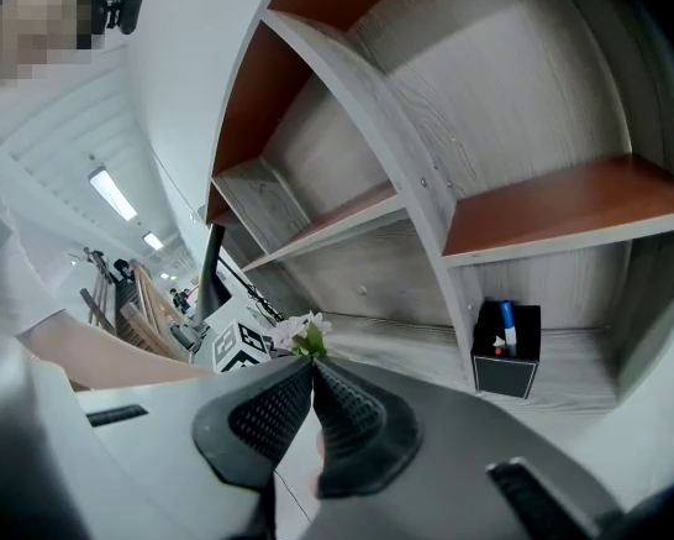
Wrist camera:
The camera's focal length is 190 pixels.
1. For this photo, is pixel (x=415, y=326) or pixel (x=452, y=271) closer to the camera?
Pixel (x=452, y=271).
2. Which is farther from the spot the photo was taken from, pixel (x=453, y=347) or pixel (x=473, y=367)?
Pixel (x=453, y=347).
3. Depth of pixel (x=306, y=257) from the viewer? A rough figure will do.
57 cm.
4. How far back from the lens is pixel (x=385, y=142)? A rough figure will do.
12 cm.
